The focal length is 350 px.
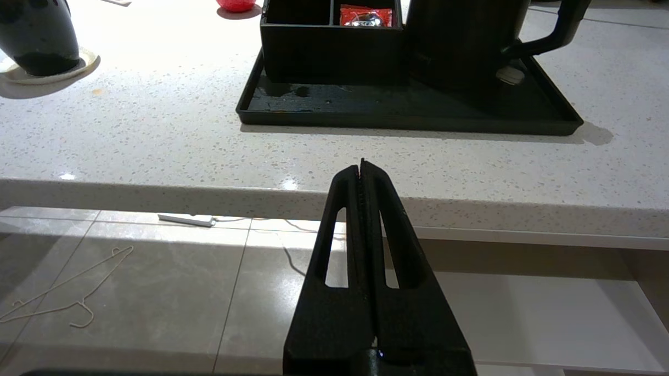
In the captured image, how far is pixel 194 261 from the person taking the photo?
1.156m

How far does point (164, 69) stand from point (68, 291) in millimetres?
995

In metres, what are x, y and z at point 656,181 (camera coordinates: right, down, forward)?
(0.297, -0.006, 0.316)

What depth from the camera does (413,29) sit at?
391 millimetres

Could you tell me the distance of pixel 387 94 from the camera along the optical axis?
396mm

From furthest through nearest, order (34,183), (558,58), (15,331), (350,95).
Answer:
(15,331) > (558,58) > (350,95) > (34,183)

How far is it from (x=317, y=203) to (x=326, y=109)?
0.122 m

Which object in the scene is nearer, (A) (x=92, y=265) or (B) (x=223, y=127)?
(B) (x=223, y=127)

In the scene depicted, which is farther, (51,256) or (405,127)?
(51,256)

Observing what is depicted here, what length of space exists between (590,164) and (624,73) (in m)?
0.235

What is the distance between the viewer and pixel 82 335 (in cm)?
95.3

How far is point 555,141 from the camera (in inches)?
13.88

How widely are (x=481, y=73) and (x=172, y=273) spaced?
3.532 feet

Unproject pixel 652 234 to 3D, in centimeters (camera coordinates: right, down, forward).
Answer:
(28.4, 4.2, 30.6)

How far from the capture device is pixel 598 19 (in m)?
0.596

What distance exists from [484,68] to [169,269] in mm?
1098

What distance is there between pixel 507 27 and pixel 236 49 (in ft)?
1.073

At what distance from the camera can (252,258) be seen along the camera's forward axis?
1.165 meters

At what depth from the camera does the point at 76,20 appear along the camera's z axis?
549mm

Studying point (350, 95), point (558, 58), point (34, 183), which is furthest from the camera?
point (558, 58)

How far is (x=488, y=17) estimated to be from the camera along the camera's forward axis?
343mm

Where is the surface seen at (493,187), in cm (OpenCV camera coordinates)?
(14.0, -0.1, 30.5)

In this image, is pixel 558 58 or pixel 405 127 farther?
pixel 558 58
